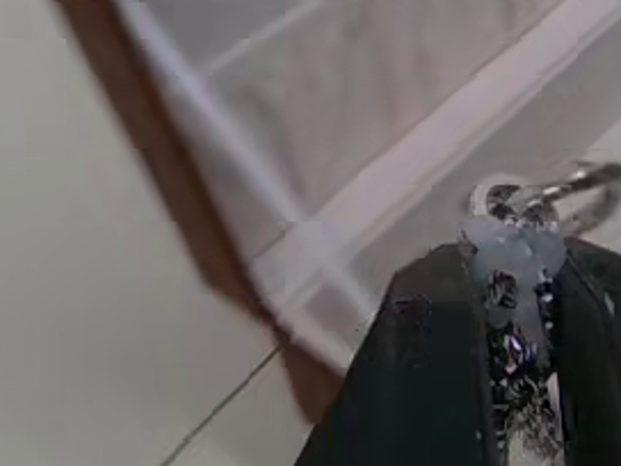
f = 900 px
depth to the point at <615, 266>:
8 cm
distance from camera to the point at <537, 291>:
9 cm
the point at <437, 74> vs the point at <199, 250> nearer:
the point at <199, 250>
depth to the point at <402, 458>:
7 cm
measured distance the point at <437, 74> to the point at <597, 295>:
22 cm
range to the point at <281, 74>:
25 cm
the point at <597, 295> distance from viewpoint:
8 cm
